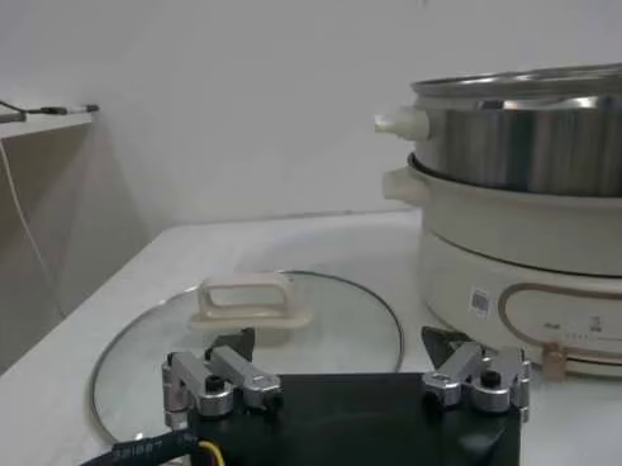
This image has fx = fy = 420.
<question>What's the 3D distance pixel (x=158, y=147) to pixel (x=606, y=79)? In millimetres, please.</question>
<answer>Around 667 millimetres</answer>
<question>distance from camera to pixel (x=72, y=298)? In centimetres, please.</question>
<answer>Around 86.2 centimetres</answer>
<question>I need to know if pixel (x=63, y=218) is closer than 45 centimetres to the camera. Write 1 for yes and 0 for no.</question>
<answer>0</answer>
